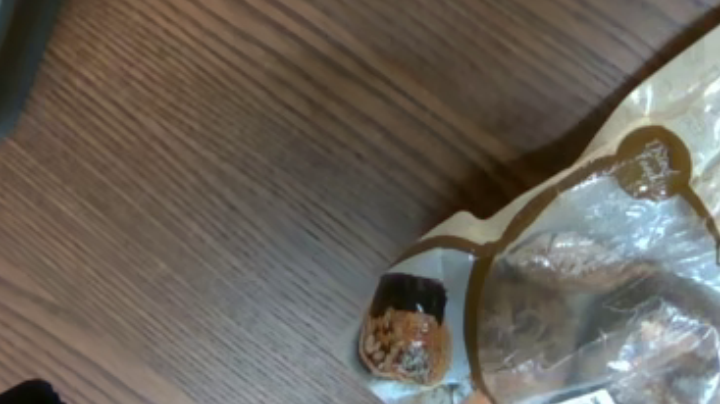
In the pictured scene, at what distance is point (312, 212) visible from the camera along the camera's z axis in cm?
24.1

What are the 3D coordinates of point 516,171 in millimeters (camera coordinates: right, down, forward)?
(55, -11, 219)

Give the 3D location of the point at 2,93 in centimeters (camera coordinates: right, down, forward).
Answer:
(-13.2, -4.0, 24.1)

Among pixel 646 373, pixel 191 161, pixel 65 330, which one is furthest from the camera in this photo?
pixel 65 330

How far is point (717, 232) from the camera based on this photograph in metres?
0.184

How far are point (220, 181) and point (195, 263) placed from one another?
36 mm

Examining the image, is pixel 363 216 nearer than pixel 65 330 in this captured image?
Yes

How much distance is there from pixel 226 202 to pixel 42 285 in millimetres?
97

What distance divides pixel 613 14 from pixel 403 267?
4.16 inches

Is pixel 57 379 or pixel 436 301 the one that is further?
pixel 57 379

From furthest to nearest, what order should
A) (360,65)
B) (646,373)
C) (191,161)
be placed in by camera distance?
(191,161)
(360,65)
(646,373)

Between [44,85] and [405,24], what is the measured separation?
147 mm

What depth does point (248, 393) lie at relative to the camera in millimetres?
266

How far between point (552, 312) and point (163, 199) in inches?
6.04

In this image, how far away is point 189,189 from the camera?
9.91 inches

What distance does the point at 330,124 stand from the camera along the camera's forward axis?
0.232 m

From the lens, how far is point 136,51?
0.802ft

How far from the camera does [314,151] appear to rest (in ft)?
0.773

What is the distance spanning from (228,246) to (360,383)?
7.5 centimetres

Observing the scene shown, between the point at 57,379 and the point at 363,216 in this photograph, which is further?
the point at 57,379

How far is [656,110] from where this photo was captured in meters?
0.190

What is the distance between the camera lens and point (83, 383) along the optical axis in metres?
0.286

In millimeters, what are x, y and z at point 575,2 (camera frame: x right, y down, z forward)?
(70, -65, 202)
